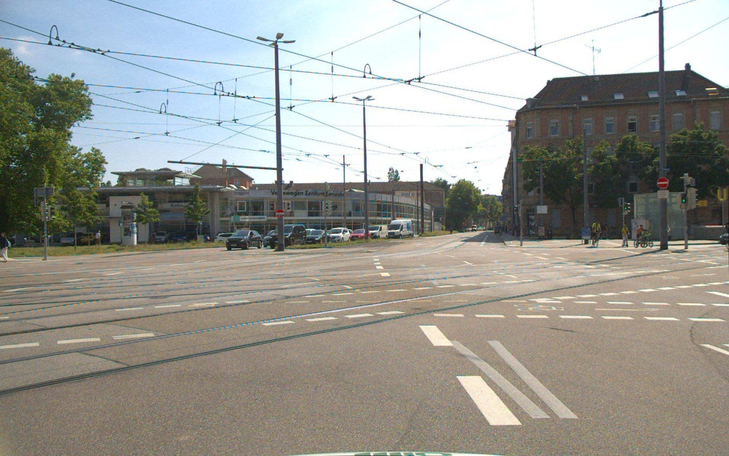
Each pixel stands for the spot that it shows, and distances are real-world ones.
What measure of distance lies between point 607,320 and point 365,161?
54.5 meters

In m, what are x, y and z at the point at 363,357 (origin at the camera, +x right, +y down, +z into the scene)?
(-0.08, 1.45, 7.02)

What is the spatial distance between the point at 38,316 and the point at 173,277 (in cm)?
921

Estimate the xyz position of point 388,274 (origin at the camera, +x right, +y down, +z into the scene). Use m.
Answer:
(0.55, 1.49, 19.02)

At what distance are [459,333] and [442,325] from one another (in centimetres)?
66

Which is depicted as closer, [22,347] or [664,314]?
[22,347]

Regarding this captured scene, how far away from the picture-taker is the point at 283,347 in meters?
7.50

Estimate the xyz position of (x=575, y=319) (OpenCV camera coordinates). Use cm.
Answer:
(324, 144, 971)

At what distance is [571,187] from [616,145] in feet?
26.6

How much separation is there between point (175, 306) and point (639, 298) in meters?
9.22

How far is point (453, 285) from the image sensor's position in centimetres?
1503

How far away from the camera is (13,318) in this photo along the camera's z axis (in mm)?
10545

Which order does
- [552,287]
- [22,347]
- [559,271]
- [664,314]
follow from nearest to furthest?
[22,347], [664,314], [552,287], [559,271]

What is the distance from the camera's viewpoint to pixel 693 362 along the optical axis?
6.82 meters

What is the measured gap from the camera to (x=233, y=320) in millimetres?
9873

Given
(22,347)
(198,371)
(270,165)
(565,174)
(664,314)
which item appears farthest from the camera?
(565,174)

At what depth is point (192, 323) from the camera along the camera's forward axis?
9477 millimetres

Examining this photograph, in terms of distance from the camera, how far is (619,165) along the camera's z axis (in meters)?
75.3

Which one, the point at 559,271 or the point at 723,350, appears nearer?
the point at 723,350

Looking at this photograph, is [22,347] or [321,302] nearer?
[22,347]

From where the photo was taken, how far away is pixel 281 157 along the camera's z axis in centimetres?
4157

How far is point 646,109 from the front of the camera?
74806 millimetres

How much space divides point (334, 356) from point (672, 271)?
1469cm
